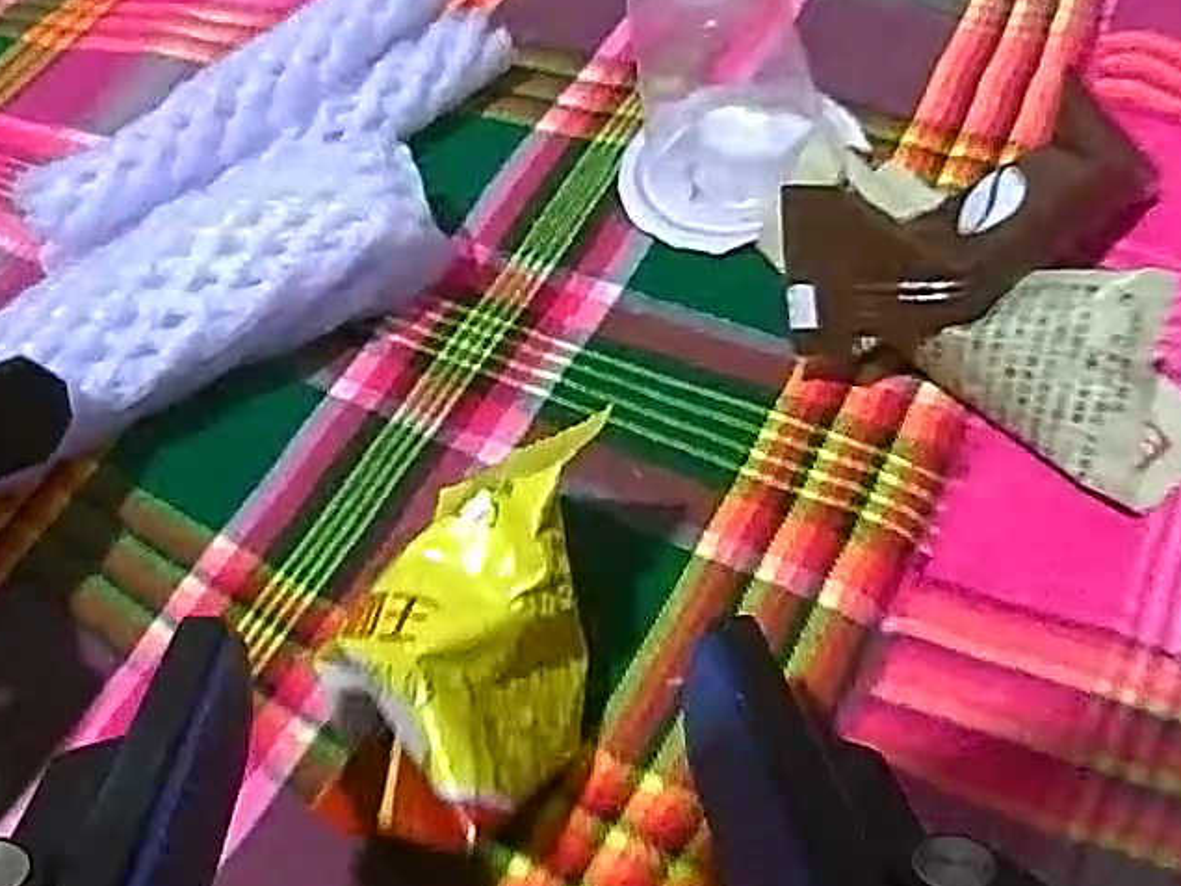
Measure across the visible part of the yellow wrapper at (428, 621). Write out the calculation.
Physical size ≈ 3.0 cm
Edges: (343, 617), (584, 631)
Size in pixels = √((584 − 343)² + (631 − 617)²) = 241 px
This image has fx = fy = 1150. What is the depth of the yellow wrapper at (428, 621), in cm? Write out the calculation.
Distance = focal length × physical size / size in pixels = 1150 × 3.0 / 241 = 14.3 cm
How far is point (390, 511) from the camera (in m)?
0.186
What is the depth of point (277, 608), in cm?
18.0
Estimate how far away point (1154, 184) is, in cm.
17.5
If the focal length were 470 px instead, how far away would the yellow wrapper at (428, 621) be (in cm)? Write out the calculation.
Distance = focal length × physical size / size in pixels = 470 × 3.0 / 241 = 5.9 cm
